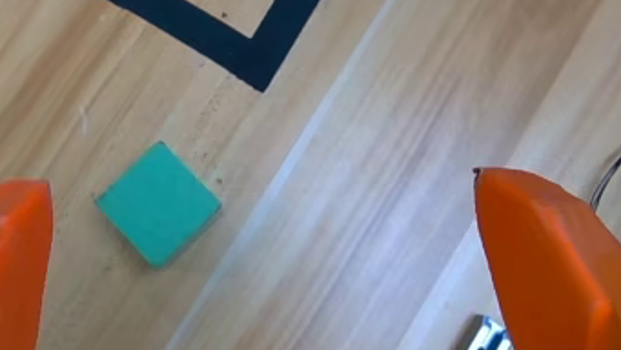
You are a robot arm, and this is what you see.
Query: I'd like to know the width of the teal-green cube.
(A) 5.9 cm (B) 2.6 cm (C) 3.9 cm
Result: C
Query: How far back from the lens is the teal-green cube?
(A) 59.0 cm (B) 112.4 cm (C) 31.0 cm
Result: C
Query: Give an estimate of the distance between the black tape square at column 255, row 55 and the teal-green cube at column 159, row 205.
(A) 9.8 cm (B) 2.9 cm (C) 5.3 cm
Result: A
